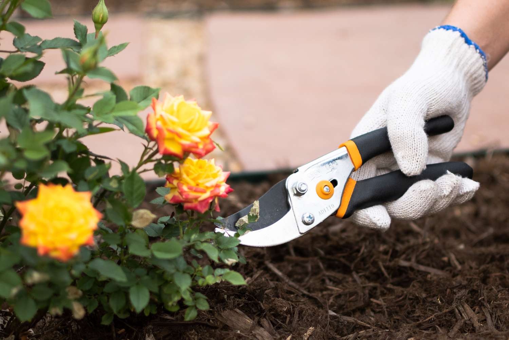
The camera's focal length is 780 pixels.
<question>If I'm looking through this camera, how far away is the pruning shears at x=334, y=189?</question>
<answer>Roughly 23.8 inches.</answer>
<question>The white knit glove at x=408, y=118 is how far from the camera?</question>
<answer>The depth is 24.5 inches.</answer>
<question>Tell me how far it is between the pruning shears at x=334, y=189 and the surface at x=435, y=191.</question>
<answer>Best guess: 3.3 inches.</answer>
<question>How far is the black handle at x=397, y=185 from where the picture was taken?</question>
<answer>Maybe 24.7 inches.</answer>
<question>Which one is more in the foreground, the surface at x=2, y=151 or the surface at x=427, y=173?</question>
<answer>The surface at x=2, y=151 is nearer the lens.</answer>
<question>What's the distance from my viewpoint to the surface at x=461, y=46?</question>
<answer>Close to 26.7 inches.</answer>
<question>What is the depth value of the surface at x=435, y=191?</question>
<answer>I'd estimate 24.4 inches.</answer>
